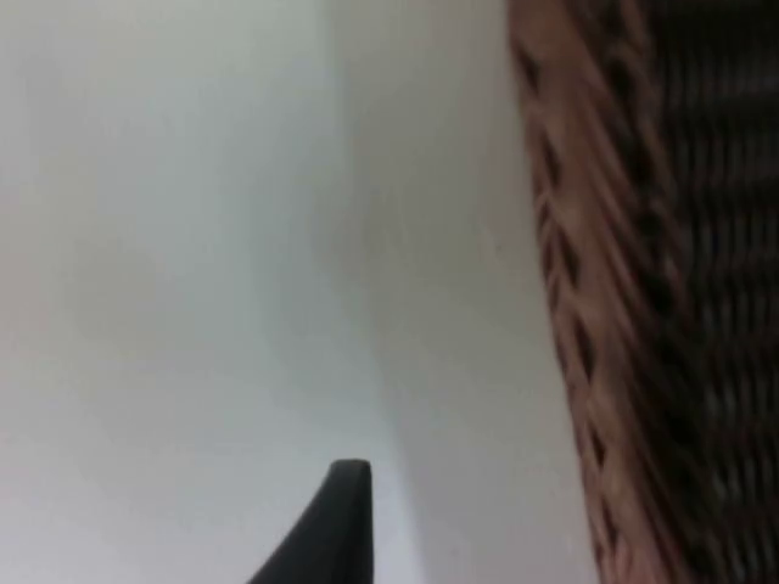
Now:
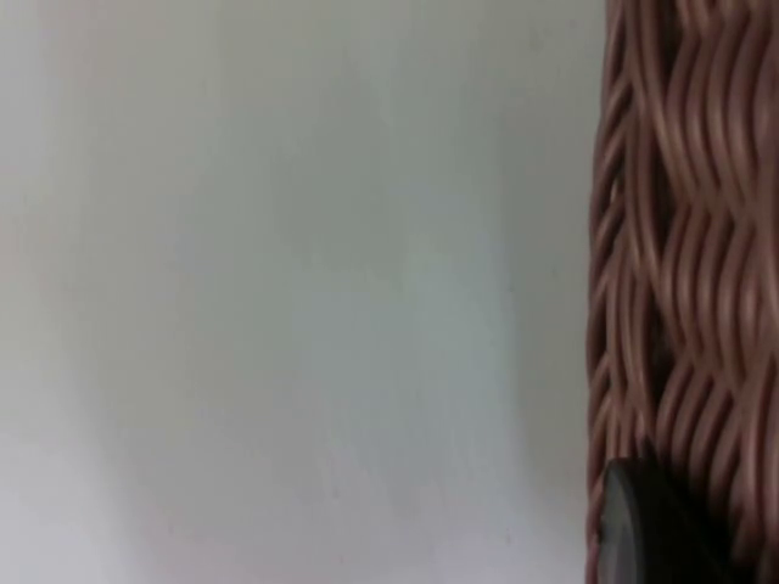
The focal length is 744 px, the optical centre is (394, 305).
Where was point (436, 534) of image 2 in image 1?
out of view
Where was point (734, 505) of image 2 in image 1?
on the gripper
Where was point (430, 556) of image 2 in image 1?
out of view
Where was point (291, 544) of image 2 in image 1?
out of view
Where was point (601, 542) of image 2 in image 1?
on the gripper
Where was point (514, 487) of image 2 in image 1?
out of view
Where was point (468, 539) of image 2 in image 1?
out of view
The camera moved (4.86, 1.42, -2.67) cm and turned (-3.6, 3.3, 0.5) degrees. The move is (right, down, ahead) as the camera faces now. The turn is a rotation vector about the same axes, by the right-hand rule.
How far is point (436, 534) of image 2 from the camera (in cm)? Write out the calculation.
Same point in image 1: out of view, so can't triangulate
Depth by eye ≈ 25.7 cm
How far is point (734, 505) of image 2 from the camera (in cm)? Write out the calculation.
Same point in image 1: it moves with the camera, so can't triangulate
Depth by eye ≈ 9.3 cm
